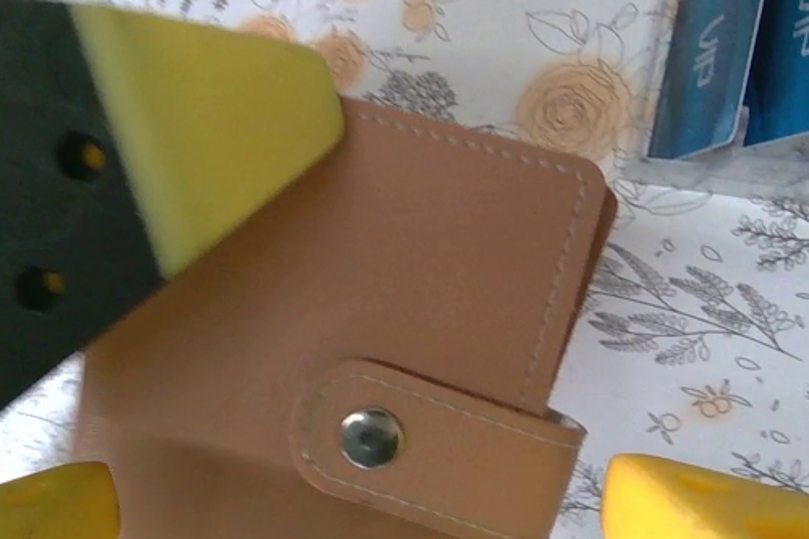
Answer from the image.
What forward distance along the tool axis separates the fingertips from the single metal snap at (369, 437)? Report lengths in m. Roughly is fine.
Around 0.01 m forward.
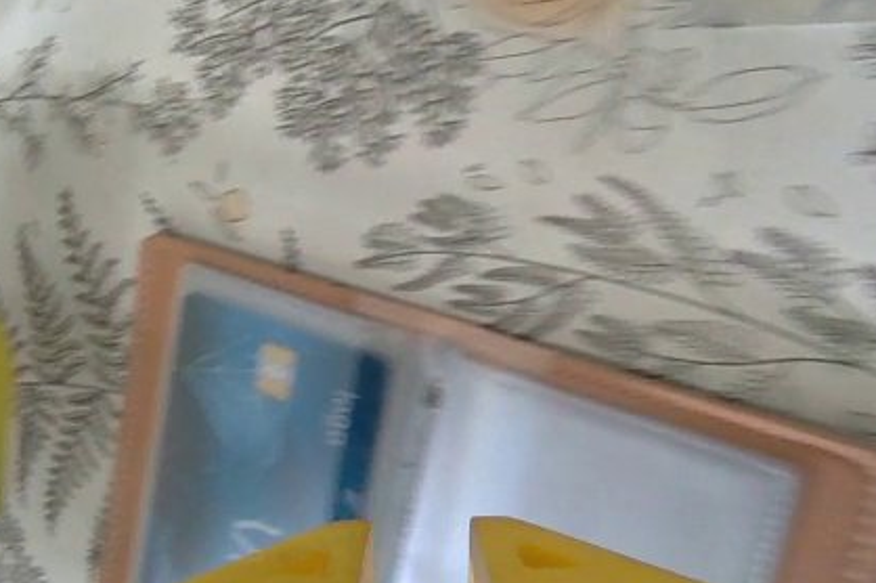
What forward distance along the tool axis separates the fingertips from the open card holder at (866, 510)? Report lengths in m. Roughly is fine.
Around 0.03 m forward.
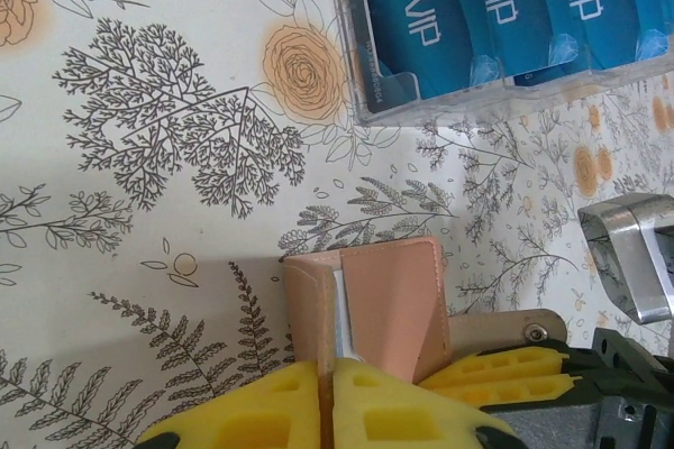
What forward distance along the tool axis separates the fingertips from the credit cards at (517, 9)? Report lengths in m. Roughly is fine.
Around 0.12 m forward.
